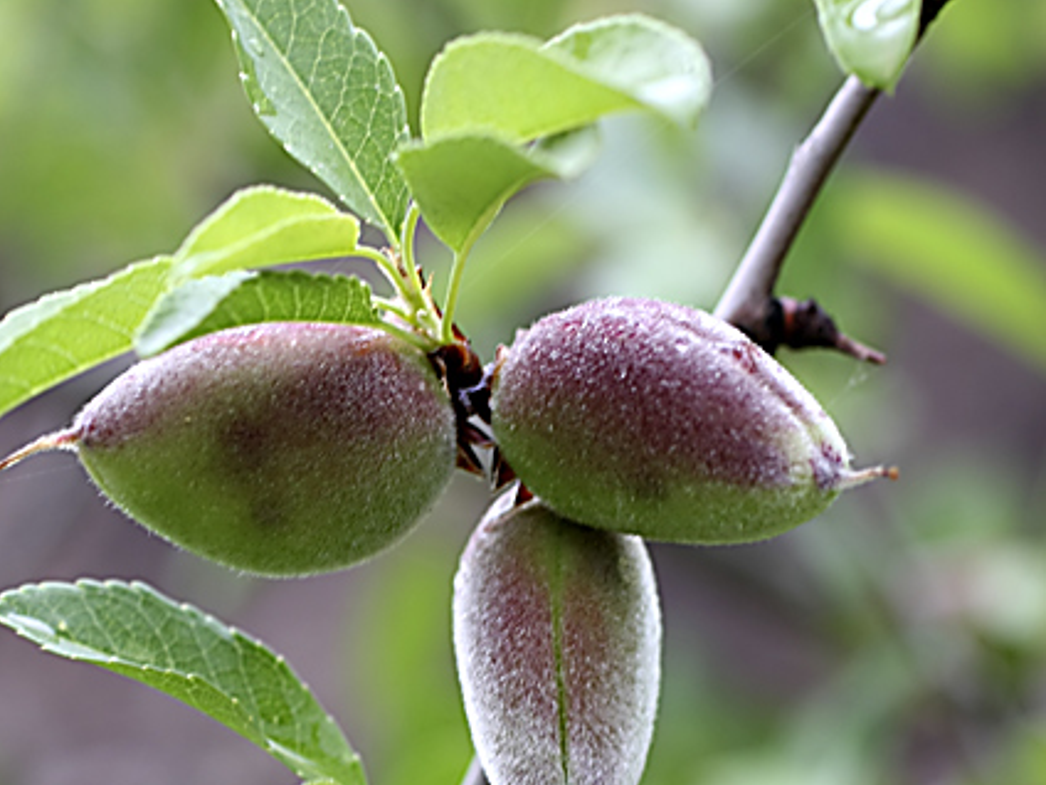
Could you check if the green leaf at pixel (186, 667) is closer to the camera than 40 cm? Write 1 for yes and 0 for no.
1
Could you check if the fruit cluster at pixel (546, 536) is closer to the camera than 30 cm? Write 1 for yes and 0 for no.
1
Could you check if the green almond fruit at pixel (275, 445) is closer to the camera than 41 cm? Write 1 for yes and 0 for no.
1
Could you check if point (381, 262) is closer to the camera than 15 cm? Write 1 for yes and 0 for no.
0
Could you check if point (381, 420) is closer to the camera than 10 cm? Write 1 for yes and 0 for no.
0
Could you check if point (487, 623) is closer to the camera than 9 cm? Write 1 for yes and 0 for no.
0
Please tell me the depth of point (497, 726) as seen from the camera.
Approximately 20.5 cm.
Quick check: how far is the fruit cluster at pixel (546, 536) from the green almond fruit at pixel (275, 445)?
Approximately 2.3 cm.
